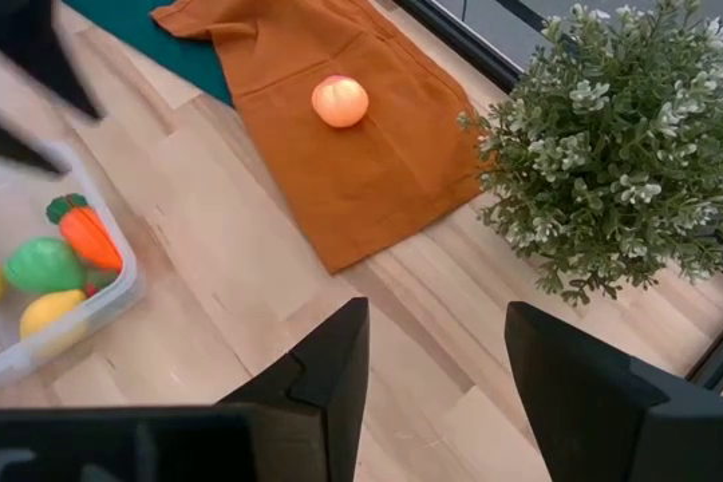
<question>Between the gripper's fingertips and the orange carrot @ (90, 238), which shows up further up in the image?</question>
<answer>The orange carrot @ (90, 238)</answer>
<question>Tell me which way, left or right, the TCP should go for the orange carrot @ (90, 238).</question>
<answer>Left</answer>
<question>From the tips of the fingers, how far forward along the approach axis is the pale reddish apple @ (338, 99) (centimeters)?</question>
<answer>35.6 cm</answer>
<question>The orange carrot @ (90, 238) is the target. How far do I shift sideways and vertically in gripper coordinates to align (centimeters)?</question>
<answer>27.4 cm left, 7.3 cm down</answer>
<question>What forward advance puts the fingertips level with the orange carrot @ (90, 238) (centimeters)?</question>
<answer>26.0 cm</answer>
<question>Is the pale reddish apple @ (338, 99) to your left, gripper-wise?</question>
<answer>Yes</answer>
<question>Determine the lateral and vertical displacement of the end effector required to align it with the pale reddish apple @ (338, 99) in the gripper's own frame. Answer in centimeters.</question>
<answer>6.3 cm left, 3.9 cm up</answer>
